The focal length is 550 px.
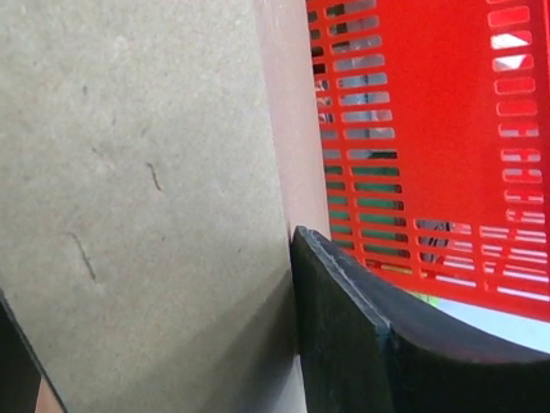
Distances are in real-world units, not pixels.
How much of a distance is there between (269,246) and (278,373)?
0.033 meters

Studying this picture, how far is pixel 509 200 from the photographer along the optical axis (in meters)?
0.436

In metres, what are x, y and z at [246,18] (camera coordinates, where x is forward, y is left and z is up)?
(0.101, 0.005, 0.035)

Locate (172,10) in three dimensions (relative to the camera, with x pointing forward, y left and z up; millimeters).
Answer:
(85, 16, 31)

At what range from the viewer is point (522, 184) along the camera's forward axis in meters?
0.427

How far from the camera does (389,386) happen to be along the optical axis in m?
0.081

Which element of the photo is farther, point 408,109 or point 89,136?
point 408,109

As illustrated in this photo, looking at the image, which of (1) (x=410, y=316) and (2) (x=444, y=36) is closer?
(1) (x=410, y=316)

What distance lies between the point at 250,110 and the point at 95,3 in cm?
4.1

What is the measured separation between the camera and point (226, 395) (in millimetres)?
117

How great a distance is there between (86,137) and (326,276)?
0.055 meters

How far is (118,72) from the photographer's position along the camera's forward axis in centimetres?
7.9

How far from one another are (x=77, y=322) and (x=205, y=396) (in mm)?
38

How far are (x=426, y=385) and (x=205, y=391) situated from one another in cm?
5.4

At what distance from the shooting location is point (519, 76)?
0.400m

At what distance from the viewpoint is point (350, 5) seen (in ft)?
1.451

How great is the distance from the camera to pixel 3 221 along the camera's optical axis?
0.069m

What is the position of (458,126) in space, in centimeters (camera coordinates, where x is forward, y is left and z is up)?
(43.5, -13.2, 6.0)

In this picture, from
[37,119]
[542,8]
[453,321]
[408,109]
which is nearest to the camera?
[37,119]

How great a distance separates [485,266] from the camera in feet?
1.529

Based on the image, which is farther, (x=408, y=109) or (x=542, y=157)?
(x=408, y=109)

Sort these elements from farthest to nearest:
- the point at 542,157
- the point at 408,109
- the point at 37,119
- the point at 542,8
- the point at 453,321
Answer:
the point at 408,109 → the point at 542,157 → the point at 542,8 → the point at 453,321 → the point at 37,119

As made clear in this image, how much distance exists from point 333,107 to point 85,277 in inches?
16.56
